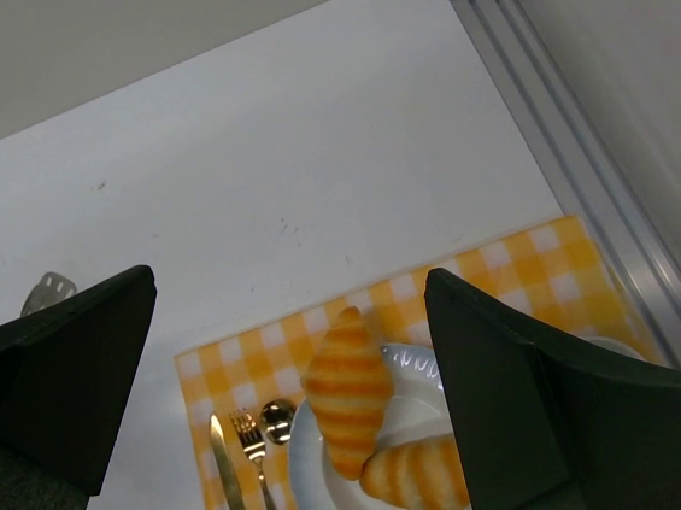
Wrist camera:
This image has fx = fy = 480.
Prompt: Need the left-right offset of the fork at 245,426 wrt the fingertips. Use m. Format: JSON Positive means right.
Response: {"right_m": -0.059}

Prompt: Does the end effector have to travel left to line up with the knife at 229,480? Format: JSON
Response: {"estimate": true}

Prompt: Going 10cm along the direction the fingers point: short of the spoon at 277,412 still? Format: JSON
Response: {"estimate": false}

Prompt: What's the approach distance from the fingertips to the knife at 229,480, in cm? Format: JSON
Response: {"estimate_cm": 2.3}

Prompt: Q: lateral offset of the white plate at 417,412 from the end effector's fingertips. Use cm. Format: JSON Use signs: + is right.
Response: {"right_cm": 11.4}

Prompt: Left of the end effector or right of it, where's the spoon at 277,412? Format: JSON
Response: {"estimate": "left"}

